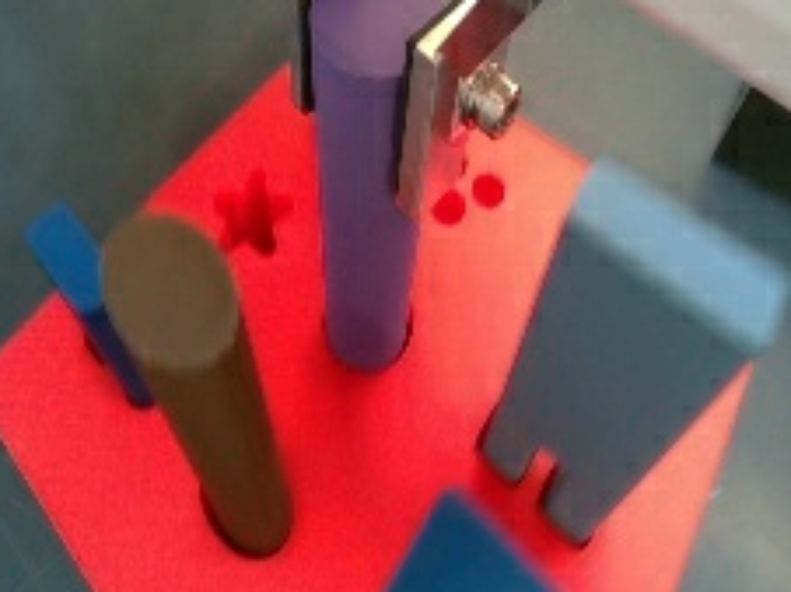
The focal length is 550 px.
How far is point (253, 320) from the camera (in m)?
0.223
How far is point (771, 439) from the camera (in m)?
0.243
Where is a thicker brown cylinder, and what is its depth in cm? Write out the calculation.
Location: (208, 369)
Edges: (158, 406), (252, 359)
Apparent size = √((252 − 158)² + (406 − 359)²) = 105 px
Real size ≈ 2.1 cm
Distance from the camera = focal length × real size / apparent size = 550 × 2.1 / 105 = 11.0 cm
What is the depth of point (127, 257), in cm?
11.3
